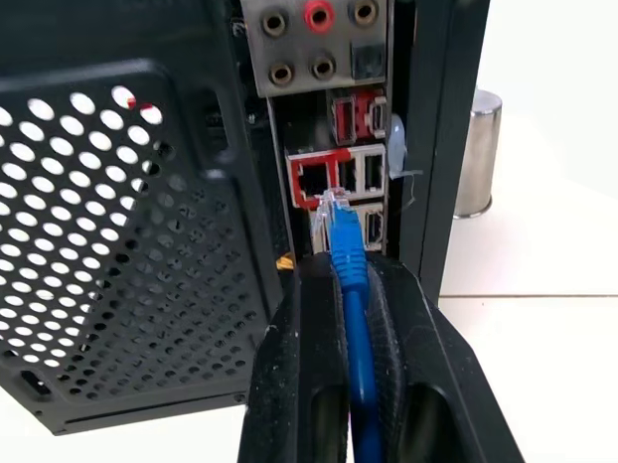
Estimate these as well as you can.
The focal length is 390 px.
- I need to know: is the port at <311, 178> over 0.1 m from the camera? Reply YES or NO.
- YES
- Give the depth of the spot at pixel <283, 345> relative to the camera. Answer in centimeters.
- Around 6.4 cm
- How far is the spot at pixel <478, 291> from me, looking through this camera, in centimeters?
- Around 24.3 cm
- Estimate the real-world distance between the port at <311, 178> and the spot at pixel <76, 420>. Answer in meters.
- Around 0.169 m
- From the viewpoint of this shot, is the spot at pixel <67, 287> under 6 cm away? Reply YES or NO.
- NO
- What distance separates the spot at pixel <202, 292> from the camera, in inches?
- Around 6.0 in
